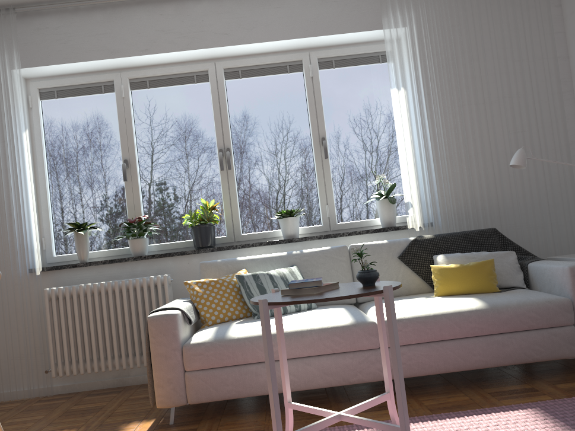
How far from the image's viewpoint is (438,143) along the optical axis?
393 cm

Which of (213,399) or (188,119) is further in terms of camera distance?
(188,119)

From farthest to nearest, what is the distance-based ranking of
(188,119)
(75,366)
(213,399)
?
1. (188,119)
2. (75,366)
3. (213,399)

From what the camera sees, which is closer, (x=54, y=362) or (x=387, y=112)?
(x=54, y=362)

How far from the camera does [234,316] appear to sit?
3194mm

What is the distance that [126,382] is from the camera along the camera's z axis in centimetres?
384

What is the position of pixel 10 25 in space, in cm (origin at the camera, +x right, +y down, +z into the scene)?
(-206, -142, 394)

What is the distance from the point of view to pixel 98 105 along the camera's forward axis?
425cm

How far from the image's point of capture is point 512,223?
153 inches

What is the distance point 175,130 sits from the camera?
4.24 m

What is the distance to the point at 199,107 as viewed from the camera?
4.25 meters

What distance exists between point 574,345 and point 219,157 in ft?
8.86

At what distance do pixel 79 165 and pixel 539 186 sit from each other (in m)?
3.55

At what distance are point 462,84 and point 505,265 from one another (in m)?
1.47

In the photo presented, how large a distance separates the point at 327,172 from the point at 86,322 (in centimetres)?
211

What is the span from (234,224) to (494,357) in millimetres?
2163

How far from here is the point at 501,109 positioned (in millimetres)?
3950

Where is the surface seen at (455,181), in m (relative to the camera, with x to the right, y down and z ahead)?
(1.24, -0.25, 3.90)

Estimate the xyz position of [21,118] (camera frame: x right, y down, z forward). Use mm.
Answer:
(-1952, -714, 3880)

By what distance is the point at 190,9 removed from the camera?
4040 mm

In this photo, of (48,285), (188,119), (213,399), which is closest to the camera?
(213,399)

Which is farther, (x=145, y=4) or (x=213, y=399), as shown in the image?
(x=145, y=4)

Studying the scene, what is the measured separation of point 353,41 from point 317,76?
15.6 inches
